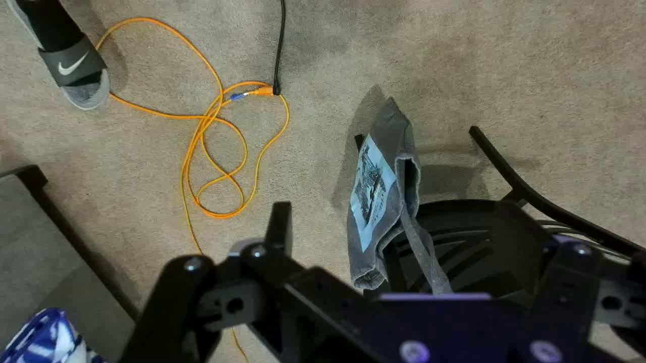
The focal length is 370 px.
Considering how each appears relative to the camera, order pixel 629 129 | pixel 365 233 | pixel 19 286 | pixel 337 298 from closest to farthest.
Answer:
pixel 337 298 → pixel 365 233 → pixel 19 286 → pixel 629 129

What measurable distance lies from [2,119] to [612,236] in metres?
1.642

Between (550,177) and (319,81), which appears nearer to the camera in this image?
(319,81)

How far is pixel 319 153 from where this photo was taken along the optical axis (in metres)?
1.286

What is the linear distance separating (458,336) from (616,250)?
2.146 feet

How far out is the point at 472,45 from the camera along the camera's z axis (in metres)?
1.144

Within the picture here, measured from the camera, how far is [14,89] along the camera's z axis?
115.6 cm

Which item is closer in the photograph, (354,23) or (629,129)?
(354,23)

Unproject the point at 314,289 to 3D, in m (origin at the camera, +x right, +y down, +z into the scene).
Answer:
(-0.003, 0.026, 0.091)

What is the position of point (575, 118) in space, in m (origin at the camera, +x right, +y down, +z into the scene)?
(0.849, -0.217, 1.260)

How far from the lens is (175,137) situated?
1.238m

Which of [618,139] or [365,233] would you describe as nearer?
[365,233]

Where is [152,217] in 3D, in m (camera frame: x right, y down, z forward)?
(-0.639, 0.128, 1.364)

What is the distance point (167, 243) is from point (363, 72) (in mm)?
963

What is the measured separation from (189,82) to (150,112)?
0.552 ft

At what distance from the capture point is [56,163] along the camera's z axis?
4.139ft

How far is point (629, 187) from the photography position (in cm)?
138.7

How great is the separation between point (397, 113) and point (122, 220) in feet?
3.604

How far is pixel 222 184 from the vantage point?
132.1cm

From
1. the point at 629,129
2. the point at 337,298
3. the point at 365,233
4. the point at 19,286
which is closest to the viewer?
the point at 337,298

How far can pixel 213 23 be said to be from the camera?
109.3cm

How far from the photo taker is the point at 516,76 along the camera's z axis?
1.191 meters

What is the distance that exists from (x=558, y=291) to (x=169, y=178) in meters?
1.355
